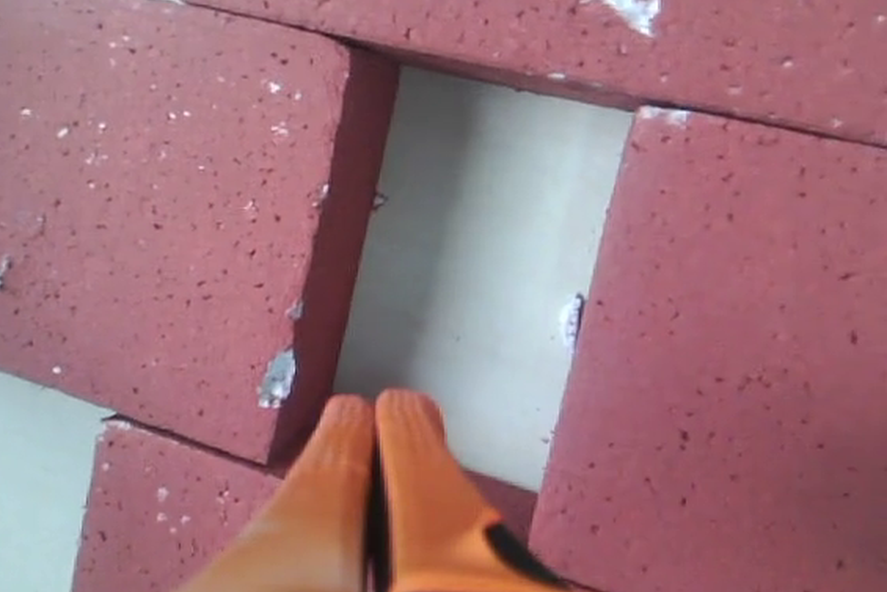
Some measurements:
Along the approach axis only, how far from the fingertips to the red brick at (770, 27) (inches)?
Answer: It's 3.1 in.
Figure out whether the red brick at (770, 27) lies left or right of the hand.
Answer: Confirmed: right.
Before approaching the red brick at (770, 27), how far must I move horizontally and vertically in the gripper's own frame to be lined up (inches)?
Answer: The gripper should go 3.5 in to the right and 2.2 in up.
